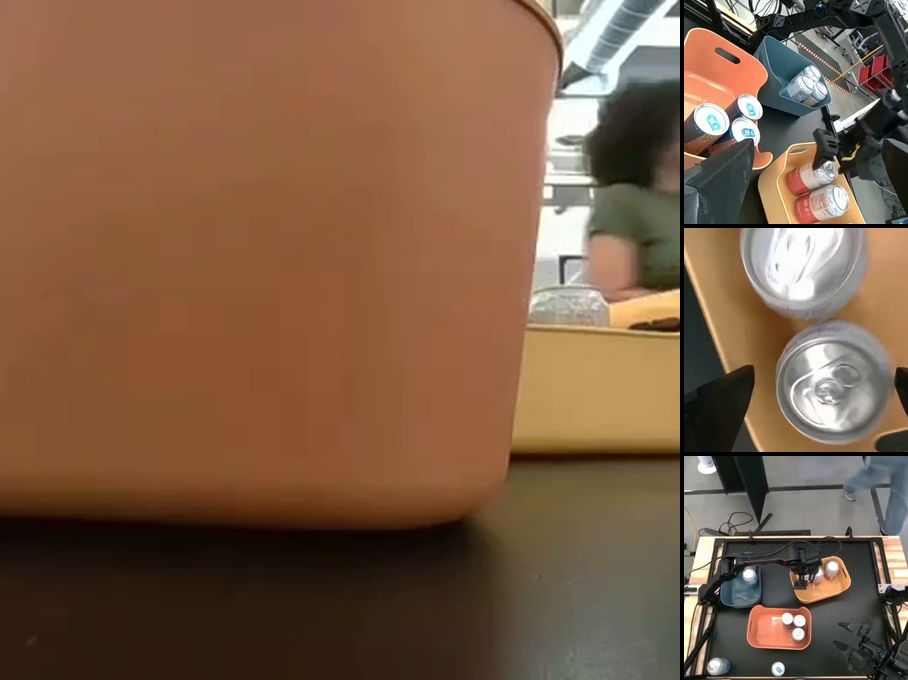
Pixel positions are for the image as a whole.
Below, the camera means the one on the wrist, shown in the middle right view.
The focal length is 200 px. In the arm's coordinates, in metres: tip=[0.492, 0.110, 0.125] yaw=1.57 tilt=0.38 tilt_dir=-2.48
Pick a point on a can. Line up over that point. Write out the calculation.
Can: at (831, 383)
Spot straight below the gripper: (825, 376)
Offset right in the image ≈ 0.005 m
Offset up in the image ≈ 0.001 m
Image right, in the arm's axes = (cos(yaw), sin(yaw)) = (cos(1.57), sin(1.57)) = (0.001, 1.000)
Image up, in the arm's axes = (-sin(yaw), cos(yaw)) = (-1.000, 0.001)
Move = offset right * image right + offset up * image up = 0.005 * (0.001, 1.000) + 0.001 * (-1.000, 0.001) = (-0.001, 0.005) m
Target = tip + move = (0.492, 0.110) + (-0.001, 0.005) = (0.491, 0.115) m
Distance to move = sqrt((-0.001)^2 + 0.005^2) = 0.005 m
Lined up already (within 0.02 m)? 0.005 < 0.02, so yes
